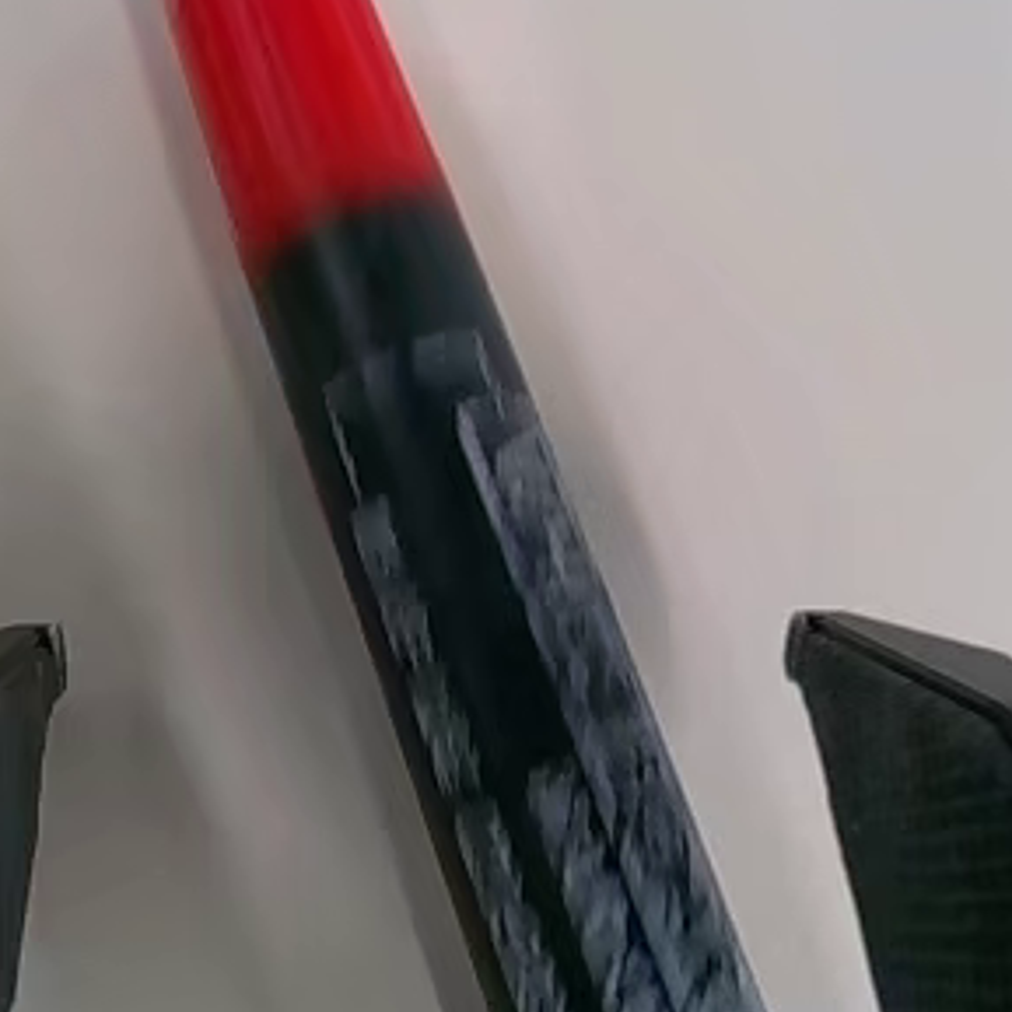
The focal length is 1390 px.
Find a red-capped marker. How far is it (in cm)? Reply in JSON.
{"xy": [477, 590], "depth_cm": 9.7}
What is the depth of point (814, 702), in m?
0.10
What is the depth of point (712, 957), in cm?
9.2
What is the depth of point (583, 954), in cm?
9.1
